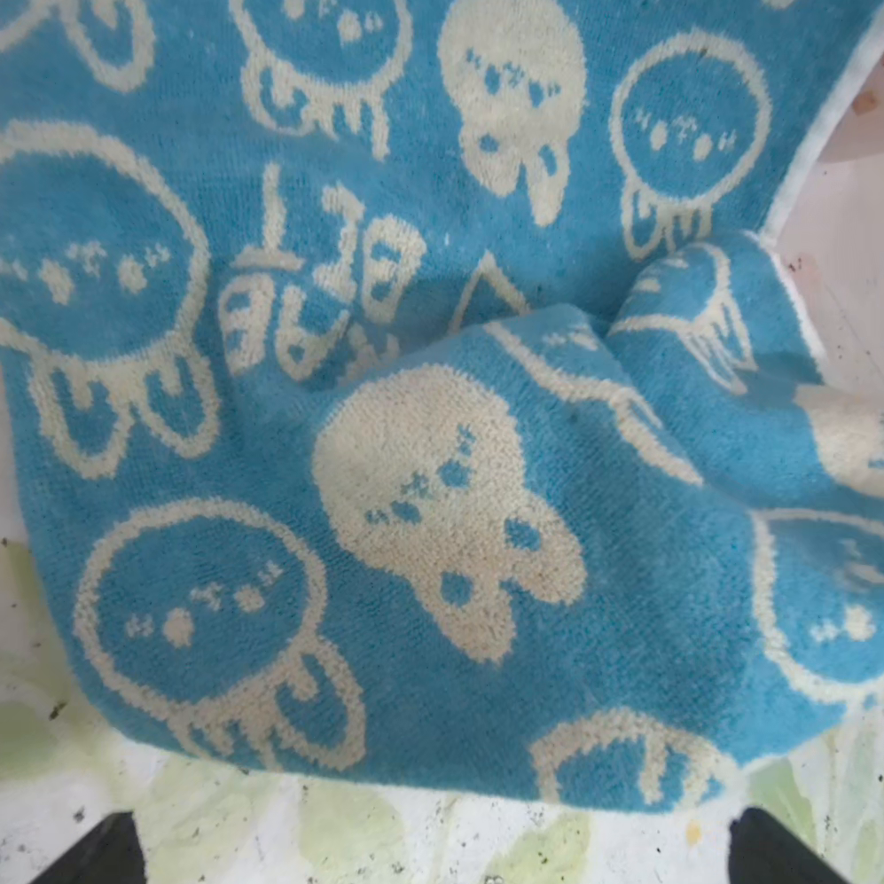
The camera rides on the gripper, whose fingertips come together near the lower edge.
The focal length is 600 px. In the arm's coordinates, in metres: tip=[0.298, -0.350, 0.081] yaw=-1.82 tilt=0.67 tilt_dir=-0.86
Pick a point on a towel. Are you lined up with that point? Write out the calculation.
Towel: pixel (470, 512)
Where the gripper would land, going straight down: (368, 782)
Gap right in the picture ≈ 0.018 m
Gap up in the picture ≈ 0.052 m
Picture right, in the arm's axes = (cos(yaw), sin(yaw)) = (cos(-1.82), sin(-1.82)) = (-0.247, -0.969)
Picture up, in the arm's axes = (-sin(yaw), cos(yaw)) = (0.969, -0.247)
Move = gap right × picture right + gap up × picture up = 0.018 × (-0.247, -0.969) + 0.052 × (0.969, -0.247) = (0.046, -0.030) m
New position = tip + move = (0.298, -0.350) + (0.046, -0.030) = (0.344, -0.380) m
Length of the move = √(0.046² + (-0.030)²) = 0.055 m
Lined up (within 0.02 m)? 0.055 ≥ 0.02, so no
